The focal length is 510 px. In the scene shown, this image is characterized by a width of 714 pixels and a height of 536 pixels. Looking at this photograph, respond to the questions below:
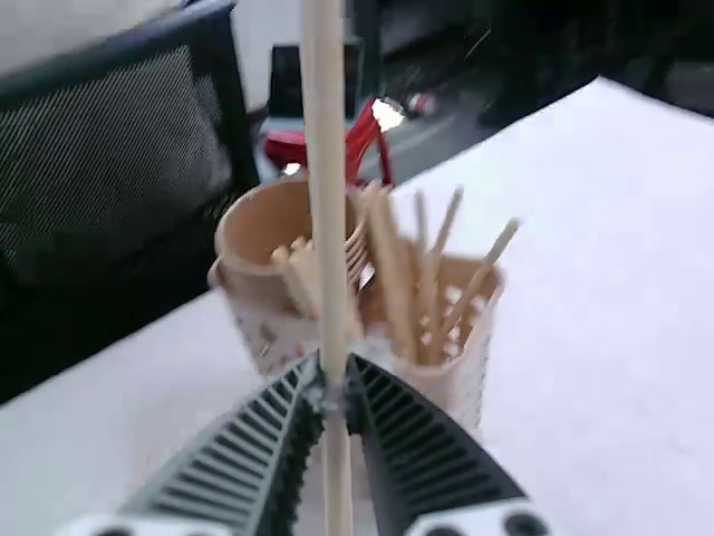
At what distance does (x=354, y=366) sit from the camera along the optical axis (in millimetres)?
127

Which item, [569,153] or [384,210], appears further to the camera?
[569,153]

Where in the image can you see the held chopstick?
[326,201]

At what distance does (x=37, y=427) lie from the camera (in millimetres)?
399

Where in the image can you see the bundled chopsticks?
(430, 280)

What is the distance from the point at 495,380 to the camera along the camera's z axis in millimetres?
383

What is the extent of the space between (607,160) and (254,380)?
0.412 metres

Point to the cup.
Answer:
[262, 262]

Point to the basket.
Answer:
[469,370]

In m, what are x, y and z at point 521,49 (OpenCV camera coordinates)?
(0.597, -0.734, 1.748)

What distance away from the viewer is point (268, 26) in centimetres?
192.9

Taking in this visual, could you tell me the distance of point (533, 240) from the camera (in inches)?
18.33

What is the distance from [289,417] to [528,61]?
6.377 ft

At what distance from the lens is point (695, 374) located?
370 mm

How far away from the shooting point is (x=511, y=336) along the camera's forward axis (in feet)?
1.329

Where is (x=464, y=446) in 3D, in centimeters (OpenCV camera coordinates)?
(2.2, 3.5, 9.7)

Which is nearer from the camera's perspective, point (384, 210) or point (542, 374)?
point (384, 210)

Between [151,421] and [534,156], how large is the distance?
0.445 meters

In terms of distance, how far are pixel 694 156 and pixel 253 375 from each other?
0.482m

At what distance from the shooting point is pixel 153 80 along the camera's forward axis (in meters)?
0.510

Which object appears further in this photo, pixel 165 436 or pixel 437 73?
pixel 437 73
